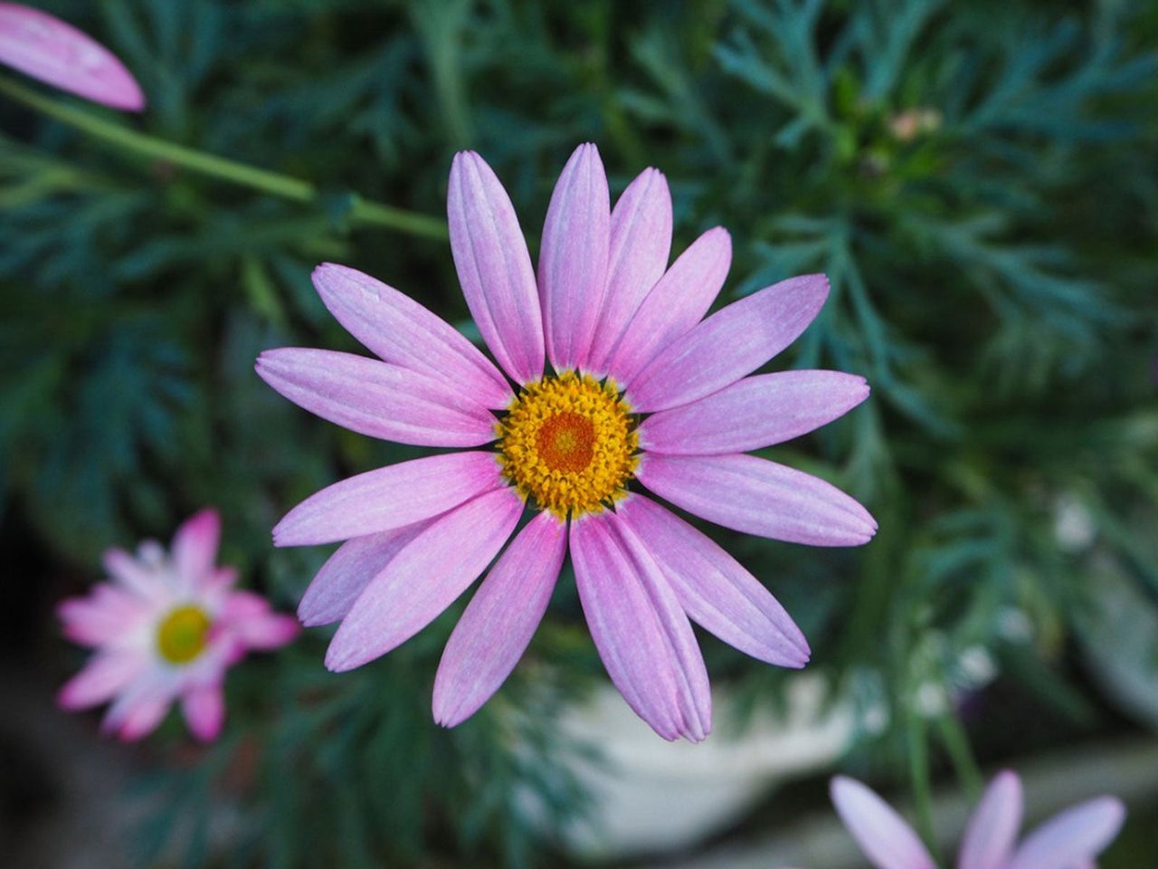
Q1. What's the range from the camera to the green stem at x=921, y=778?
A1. Looks like 6.6 inches.

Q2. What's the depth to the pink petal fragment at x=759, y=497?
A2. Roughly 5.1 inches.

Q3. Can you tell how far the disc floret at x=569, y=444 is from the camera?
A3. It's about 5.8 inches away.

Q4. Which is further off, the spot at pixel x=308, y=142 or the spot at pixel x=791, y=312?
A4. The spot at pixel x=308, y=142 is deeper.

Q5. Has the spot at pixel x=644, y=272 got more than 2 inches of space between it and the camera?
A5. yes

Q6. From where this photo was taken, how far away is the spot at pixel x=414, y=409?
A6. Close to 5.3 inches.

